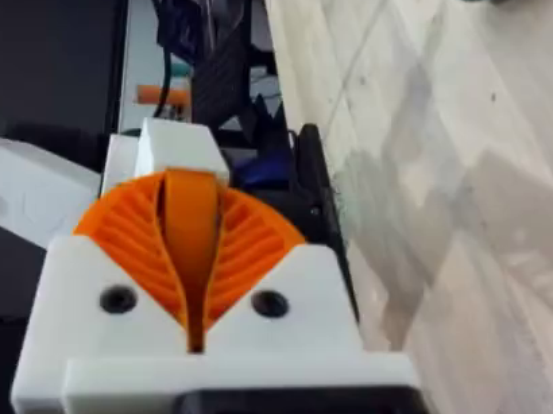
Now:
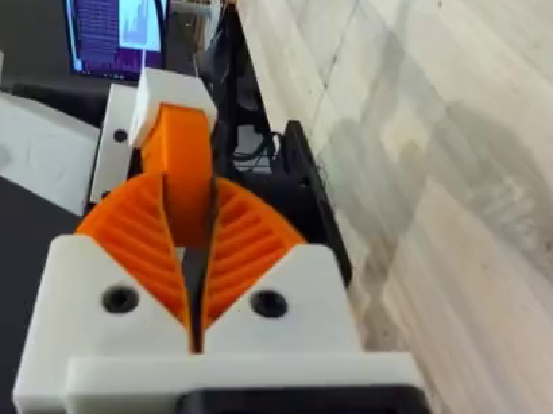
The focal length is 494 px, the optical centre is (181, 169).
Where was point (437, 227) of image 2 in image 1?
[453, 335]
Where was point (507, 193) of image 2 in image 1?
[535, 354]
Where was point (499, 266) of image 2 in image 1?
out of view
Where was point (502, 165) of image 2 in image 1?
[534, 321]
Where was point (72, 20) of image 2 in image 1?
out of view
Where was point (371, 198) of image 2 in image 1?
[386, 258]
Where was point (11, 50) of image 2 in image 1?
out of view
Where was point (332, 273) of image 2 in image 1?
on the gripper
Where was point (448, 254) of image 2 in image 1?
[461, 369]
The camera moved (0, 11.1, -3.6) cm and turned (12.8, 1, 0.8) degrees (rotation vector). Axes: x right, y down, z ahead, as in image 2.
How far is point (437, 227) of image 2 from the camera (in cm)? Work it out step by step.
Match in image 1: (453, 335)
Lens distortion: small
Without the rotation = (453, 335) rotated by (-12.8, -1, -0.8) degrees = (474, 463)
Disparity in y = 463 - 227 = 236 px
Pixels from centre = 463 - 169 = 294 px
Depth = (focal length * move down - pixels from centre * move ahead) / disparity = (494 * 11.1 - 294 * (-3.6)) / 236 = (5483.4 - (-1058.4)) / 236 = 6541.8 / 236 = 27.7 cm
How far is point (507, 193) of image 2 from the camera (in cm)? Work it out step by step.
Match in image 1: (535, 354)
Lens distortion: small
Without the rotation = (535, 354) rotated by (-12.8, -1, -0.8) degrees = (566, 484)
Disparity in y = 484 - 193 = 291 px
Pixels from centre = 484 - 169 = 315 px
Depth = (focal length * move down - pixels from centre * move ahead) / disparity = (494 * 11.1 - 315 * (-3.6)) / 291 = (5483.4 - (-1134)) / 291 = 6617.4 / 291 = 22.7 cm
